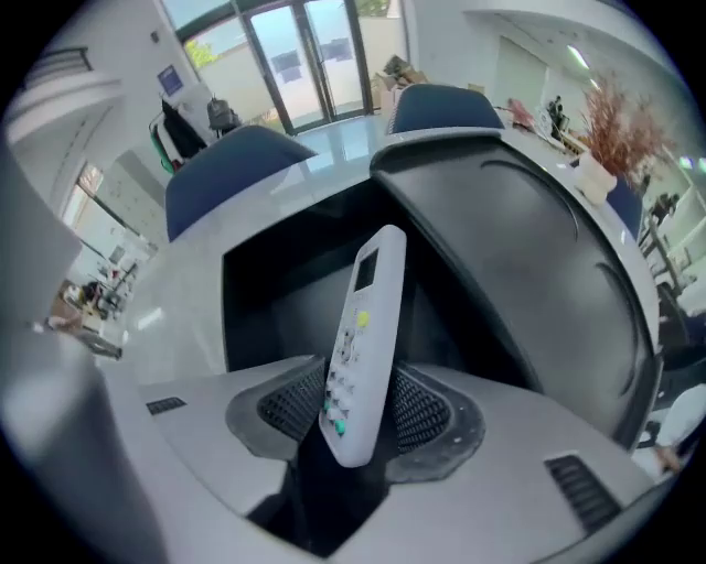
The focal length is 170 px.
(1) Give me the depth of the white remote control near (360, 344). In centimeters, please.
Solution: Estimated at 9.7 centimeters.
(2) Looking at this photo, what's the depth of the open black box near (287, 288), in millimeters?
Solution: 144 millimeters or so.
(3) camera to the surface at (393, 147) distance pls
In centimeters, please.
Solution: About 9.7 centimeters from the camera.
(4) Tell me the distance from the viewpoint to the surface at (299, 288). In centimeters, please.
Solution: It's 14.2 centimeters away.
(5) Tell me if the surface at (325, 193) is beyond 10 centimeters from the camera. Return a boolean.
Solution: true
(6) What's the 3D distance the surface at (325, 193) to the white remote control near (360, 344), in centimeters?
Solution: 19.5 centimeters or so.
